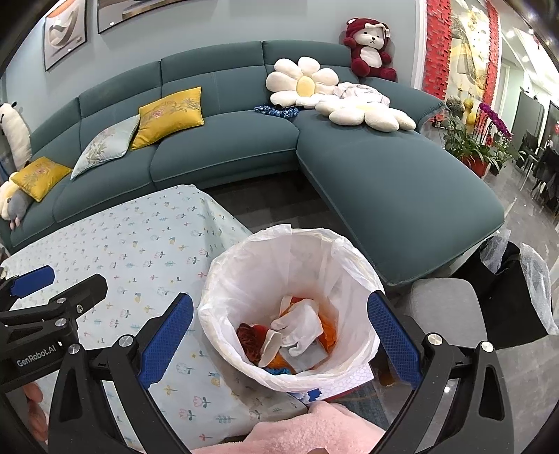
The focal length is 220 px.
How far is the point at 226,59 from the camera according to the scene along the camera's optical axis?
3.471 ft

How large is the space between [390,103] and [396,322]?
1.499 m

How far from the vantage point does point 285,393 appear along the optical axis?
0.322m

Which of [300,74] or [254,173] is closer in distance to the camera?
[254,173]

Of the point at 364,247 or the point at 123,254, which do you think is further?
the point at 364,247

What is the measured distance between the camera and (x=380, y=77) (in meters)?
1.246

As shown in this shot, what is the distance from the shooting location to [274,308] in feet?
1.501

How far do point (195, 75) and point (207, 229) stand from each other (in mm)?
1271

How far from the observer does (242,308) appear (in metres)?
0.394

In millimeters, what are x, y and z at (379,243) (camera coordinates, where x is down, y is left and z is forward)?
(21, -244, 499)

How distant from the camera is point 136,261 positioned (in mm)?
356

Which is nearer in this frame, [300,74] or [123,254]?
[123,254]

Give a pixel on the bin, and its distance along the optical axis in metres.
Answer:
(224, 297), 0.325 metres

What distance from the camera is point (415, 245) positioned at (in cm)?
45.3

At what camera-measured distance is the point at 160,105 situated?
3.055 ft

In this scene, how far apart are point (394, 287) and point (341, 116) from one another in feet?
2.390

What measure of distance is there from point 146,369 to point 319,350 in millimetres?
369

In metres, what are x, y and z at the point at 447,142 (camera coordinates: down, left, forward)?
(-0.699, -1.254, 1.163)
